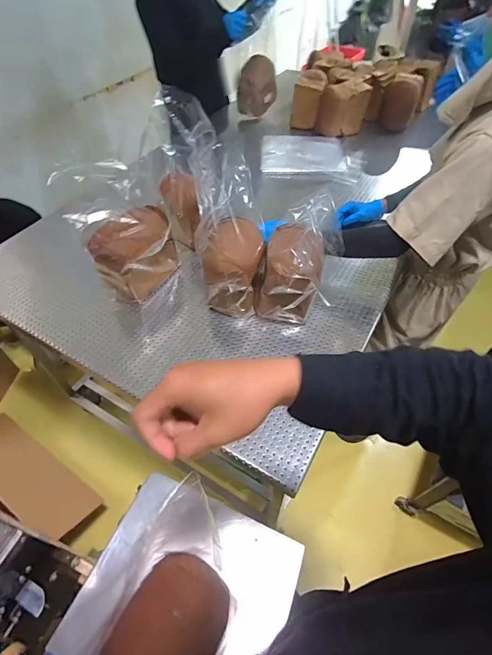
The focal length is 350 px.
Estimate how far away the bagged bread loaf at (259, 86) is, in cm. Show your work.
Edges: (257, 54), (257, 118)
Physical size ≈ 28.2 cm
Size in pixels = 118 - 54 = 64 px
Depth = focal length · physical size / size in pixels = 350 · 28.2 / 64 = 154.2 cm
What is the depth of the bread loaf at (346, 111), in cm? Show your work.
Edges: (352, 77), (337, 137)
Physical size ≈ 25.7 cm
Size in pixels = √((352 - 337)² + (137 - 77)²) = 62 px
Depth = focal length · physical size / size in pixels = 350 · 25.7 / 62 = 145.1 cm
